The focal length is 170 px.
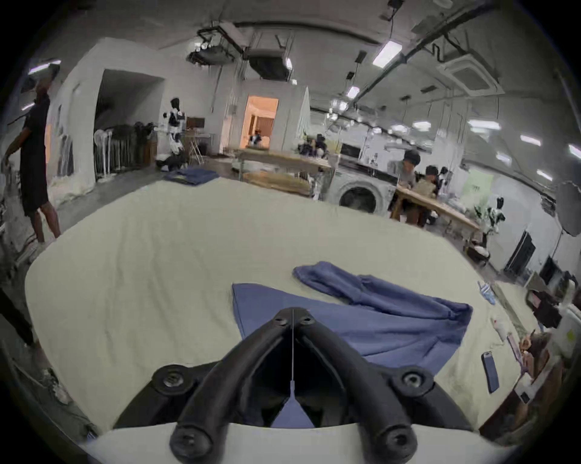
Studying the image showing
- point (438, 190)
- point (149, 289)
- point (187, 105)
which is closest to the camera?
point (149, 289)

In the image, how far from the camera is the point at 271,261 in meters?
0.427

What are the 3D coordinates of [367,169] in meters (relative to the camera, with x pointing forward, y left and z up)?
(1.289, -0.640, 0.524)

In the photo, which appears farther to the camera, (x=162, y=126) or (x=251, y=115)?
(x=251, y=115)

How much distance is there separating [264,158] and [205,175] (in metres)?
0.677

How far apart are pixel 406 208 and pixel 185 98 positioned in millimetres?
5948

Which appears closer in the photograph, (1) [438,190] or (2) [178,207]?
(2) [178,207]

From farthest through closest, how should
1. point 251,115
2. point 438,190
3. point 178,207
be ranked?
point 251,115, point 438,190, point 178,207

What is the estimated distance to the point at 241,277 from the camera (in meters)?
0.357

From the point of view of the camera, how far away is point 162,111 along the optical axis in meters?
2.837

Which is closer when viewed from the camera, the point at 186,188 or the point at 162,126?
the point at 186,188

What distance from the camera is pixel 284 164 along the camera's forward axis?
143.5 centimetres

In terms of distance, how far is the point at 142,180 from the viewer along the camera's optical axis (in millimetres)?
2274

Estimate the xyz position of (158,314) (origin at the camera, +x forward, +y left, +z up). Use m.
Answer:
(0.222, 0.234, -0.145)

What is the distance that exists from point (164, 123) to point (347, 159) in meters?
3.403

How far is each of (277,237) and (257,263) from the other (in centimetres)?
14.5

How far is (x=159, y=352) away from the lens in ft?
0.560

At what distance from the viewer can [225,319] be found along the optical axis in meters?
0.263

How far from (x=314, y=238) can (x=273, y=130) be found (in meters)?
6.087

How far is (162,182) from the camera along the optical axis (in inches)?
29.08

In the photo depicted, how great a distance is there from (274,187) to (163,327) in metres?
1.449

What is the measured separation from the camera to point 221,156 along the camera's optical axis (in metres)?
4.902

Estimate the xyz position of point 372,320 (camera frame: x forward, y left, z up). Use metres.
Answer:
(0.297, -0.166, -0.181)
